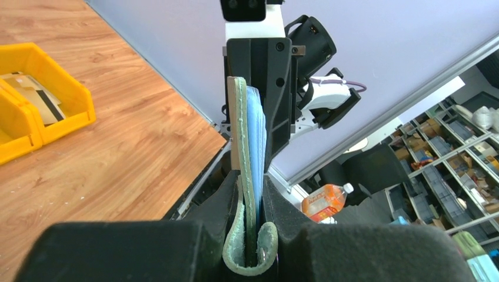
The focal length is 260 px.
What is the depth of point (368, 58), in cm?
75.8
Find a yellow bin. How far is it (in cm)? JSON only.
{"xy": [23, 58], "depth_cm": 49.4}
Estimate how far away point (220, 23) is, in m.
0.818
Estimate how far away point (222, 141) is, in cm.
87.6
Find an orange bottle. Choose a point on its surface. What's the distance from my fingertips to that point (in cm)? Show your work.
Where the fingertips would meet: pixel (252, 175), depth ≈ 14.9 cm
Orange bottle: pixel (323, 204), depth ≈ 88.7 cm
Forward = object depth - fingertip depth = 88.7 - 14.9 = 73.8 cm
Right of the fingertips ≈ 24.3 cm
Down from the fingertips ≈ 19.3 cm
Distance = √(forward² + right² + down²) = √(73.8² + 24.3² + 19.3²) = 80.1 cm
